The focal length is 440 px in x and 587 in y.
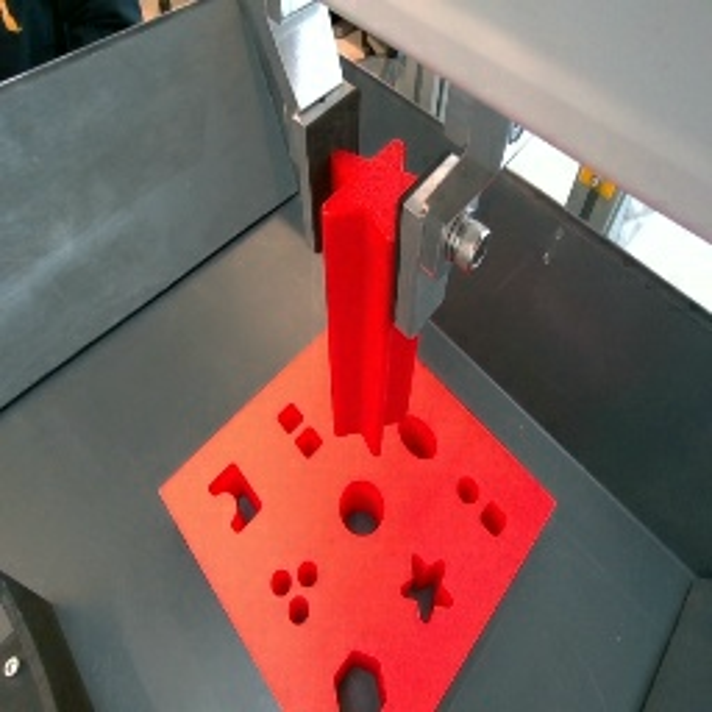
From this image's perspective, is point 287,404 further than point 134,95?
No

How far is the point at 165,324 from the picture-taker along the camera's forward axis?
0.493m

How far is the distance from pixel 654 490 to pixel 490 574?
17.1 cm

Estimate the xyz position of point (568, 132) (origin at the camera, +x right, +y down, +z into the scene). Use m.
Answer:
(0.035, -0.026, 0.067)

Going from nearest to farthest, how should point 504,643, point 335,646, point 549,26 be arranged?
point 549,26 < point 335,646 < point 504,643

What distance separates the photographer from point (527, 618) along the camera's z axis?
35.7cm

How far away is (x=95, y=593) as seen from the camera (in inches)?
14.13

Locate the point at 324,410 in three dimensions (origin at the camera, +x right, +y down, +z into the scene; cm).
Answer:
(-2.1, 3.6, 38.7)

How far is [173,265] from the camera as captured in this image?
0.519 metres

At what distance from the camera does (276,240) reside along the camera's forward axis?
56.1 cm

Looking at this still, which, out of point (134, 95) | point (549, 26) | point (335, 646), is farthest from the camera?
point (134, 95)

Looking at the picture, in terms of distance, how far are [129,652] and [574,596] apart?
0.367 metres

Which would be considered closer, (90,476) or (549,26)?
(549,26)

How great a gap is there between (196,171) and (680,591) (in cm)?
59.5

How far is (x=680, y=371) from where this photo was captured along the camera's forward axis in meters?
0.322

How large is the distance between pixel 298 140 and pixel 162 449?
1.168ft

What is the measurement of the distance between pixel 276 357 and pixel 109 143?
0.263 m

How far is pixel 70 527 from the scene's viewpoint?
0.384 metres

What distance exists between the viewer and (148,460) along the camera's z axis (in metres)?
0.415

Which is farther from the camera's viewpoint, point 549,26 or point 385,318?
point 385,318

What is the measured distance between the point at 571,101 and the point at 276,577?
0.315m

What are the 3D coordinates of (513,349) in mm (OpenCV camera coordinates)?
(164, -5, 429)

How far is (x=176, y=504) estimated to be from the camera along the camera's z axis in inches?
13.54
